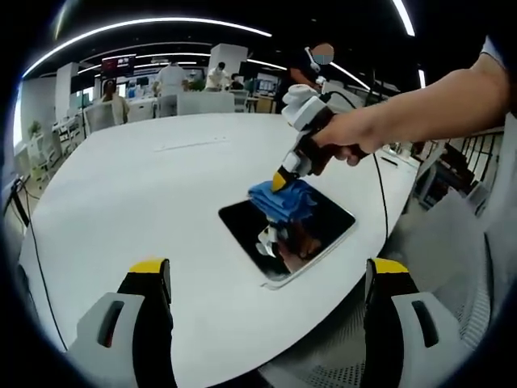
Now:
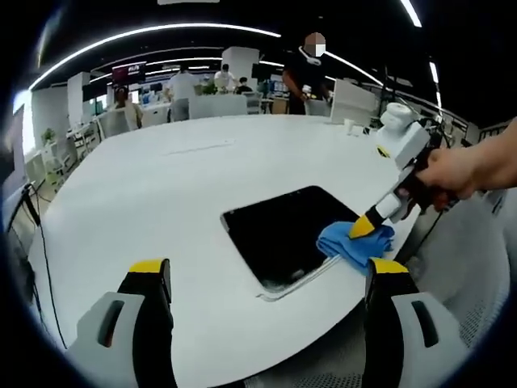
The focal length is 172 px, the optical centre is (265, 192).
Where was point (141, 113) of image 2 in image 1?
[128, 107]
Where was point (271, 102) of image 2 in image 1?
[256, 100]
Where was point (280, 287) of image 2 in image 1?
[283, 275]
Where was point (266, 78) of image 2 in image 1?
[252, 76]
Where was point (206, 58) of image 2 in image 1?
[195, 54]
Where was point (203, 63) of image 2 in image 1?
[192, 58]
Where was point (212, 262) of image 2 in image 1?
[215, 254]
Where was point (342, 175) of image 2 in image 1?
[329, 174]
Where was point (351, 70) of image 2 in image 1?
[338, 73]
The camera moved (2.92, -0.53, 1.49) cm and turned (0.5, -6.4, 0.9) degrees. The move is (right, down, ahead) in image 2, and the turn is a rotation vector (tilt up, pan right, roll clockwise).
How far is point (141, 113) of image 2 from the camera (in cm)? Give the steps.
Match in image 1: (128, 107)
Lens distortion: too large to triangulate
Estimated depth ≈ 154.3 cm
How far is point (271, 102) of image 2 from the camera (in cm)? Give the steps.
Match in image 1: (256, 100)
Lens distortion: too large to triangulate
Estimated depth ≈ 403.5 cm
